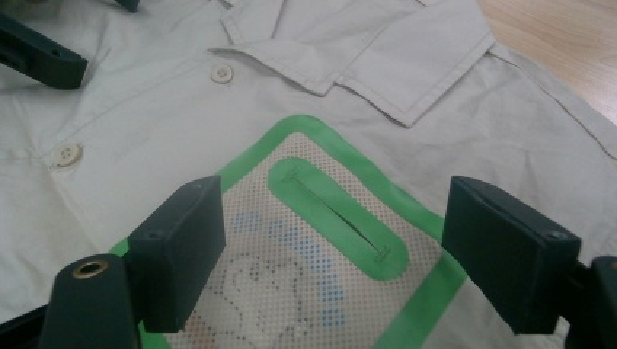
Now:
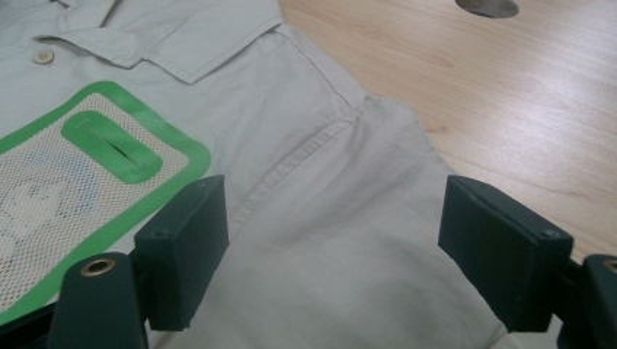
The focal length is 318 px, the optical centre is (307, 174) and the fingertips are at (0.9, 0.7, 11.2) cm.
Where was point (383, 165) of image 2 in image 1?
out of view
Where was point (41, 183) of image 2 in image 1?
[264, 264]
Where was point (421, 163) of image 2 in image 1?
out of view
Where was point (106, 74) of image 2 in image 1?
[299, 103]
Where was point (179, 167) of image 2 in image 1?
[432, 259]
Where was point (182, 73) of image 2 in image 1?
[393, 109]
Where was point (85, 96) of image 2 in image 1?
[285, 136]
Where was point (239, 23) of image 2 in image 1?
[448, 42]
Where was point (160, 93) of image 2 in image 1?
[374, 138]
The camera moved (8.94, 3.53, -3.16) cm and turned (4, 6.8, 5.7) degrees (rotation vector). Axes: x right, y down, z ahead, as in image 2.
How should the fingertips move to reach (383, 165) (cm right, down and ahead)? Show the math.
In image 1: out of view, so can't triangulate
Estimated depth: about 14.8 cm
Right of the camera = (x - centre x) * depth / focal length = (383 - 307) * 14.8 / 318 = 3.5 cm
Down from the camera = (y - centre y) * depth / focal length = (165 - 174) * 14.8 / 318 = -0.4 cm
Offset = (right, down, depth) - fingertips = (3.5, -0.4, 14.8) - (0.9, 0.7, 11.2) = (2.6, -1.1, 3.6) cm
If I closed now, would that point be between the fingertips? no
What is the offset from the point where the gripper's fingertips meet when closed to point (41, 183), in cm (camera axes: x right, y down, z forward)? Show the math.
In image 1: (264, 264)
Lens distortion: small
Corrected for the turn = (264, 264) rotated by (-4, -6.8, -5.7) degrees = (234, 297)
Parallax in x = 234 - 41 = 193 px
Pixels from centre = 234 - 307 = -73 px
Depth = (focal length * move right - pixels from centre * move ahead) / parallax = (318 * 8.94 - (-73) * (-3.16)) / 193 = (2842.92 - 230.68) / 193 = 2612.24 / 193 = 13.5 cm
Right of the camera: about -11.5 cm
Down from the camera: about 0.4 cm
Offset = (right, down, depth) - fingertips = (-11.5, 0.4, 13.5) - (0.9, 0.7, 11.2) = (-12.4, -0.3, 2.3) cm
If I closed now, would that point be between the fingertips? no
